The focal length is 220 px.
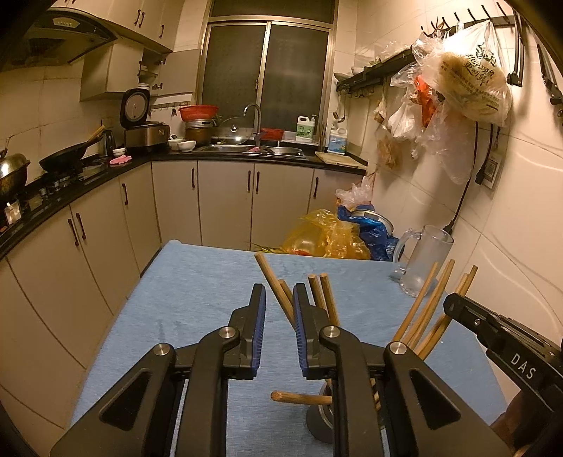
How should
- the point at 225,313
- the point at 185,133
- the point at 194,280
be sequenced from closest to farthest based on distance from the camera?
the point at 225,313, the point at 194,280, the point at 185,133

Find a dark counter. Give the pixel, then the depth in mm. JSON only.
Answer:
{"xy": [106, 165], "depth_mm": 937}

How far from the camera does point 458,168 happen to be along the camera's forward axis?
0.447 m

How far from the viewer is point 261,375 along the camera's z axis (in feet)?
0.800

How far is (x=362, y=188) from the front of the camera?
3.536 ft

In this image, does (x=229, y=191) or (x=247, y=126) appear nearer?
(x=229, y=191)

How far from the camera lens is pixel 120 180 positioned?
0.907 meters

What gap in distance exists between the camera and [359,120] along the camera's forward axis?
4.271 ft

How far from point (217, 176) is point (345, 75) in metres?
1.129

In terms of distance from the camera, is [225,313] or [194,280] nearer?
[225,313]

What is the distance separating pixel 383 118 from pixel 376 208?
504 millimetres

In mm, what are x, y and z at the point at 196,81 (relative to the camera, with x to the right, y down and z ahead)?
(-694, -1280, 1381)

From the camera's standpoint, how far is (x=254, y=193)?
1.339 metres

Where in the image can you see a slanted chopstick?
(271, 278)

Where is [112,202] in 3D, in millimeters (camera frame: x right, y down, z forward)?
(-868, -166, 868)

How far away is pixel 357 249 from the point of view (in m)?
0.787

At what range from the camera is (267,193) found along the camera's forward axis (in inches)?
52.74

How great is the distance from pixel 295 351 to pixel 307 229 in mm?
504

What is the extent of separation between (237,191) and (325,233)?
0.806 metres

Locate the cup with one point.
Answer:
(320,422)
